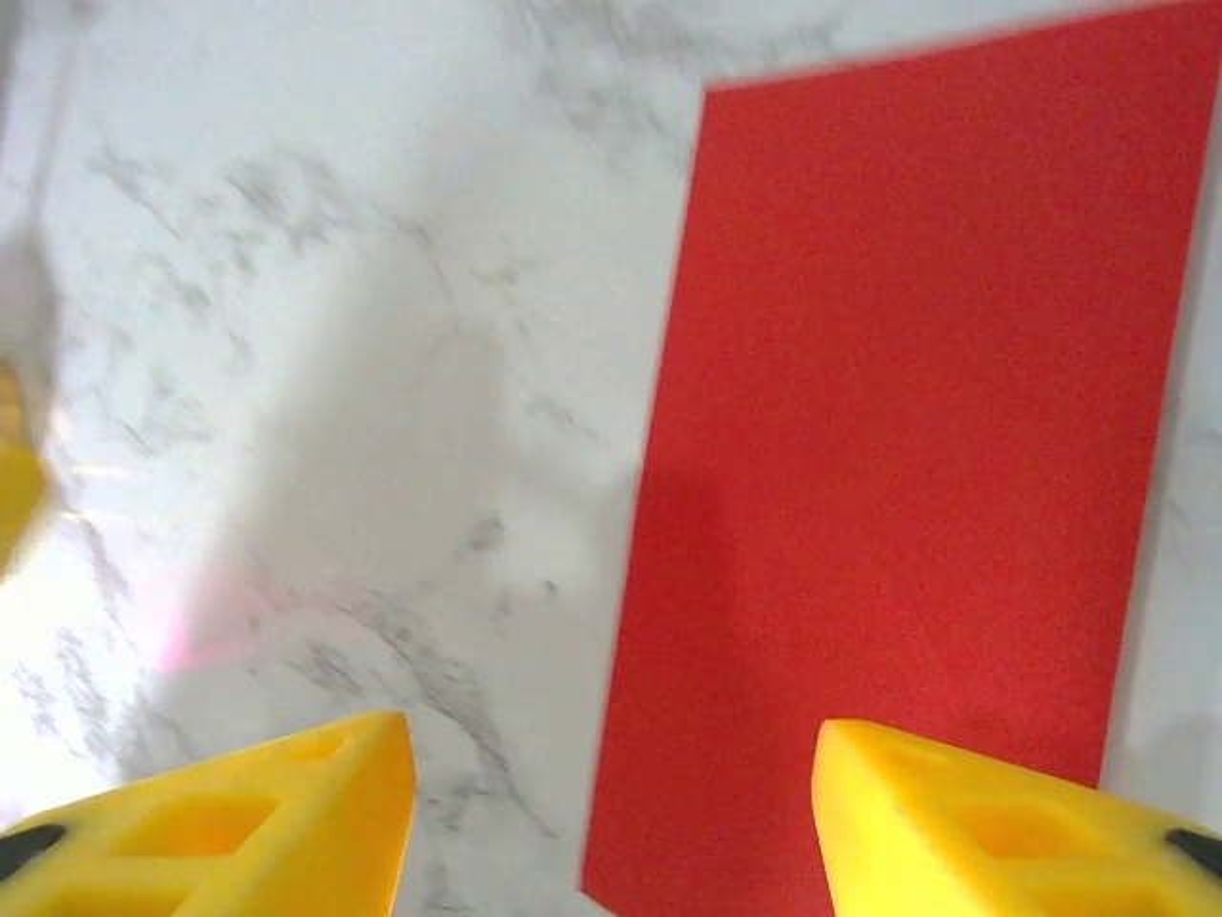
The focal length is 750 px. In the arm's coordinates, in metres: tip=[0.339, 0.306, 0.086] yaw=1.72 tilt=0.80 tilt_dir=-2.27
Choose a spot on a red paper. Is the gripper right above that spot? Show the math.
Red paper: pixel (936, 253)
Spot straight below the gripper: (817, 682)
Error right in the image ≈ 0.028 m
Error up in the image ≈ 0.084 m
Image right, in the arm's axes = (cos(yaw), sin(yaw)) = (cos(1.72), sin(1.72)) = (-0.149, 0.989)
Image up, in the arm's axes = (-sin(yaw), cos(yaw)) = (-0.989, -0.149)
Move = error right · image right + error up · image up = 0.028 · (-0.149, 0.989) + 0.084 · (-0.989, -0.149) = (-0.087, 0.015) m
Goal = tip + move = (0.339, 0.306) + (-0.087, 0.015) = (0.252, 0.321) m
Distance to move = √((-0.087)² + 0.015²) = 0.088 m
Lined up (within 0.02 m)? 0.088 ≥ 0.02, so no
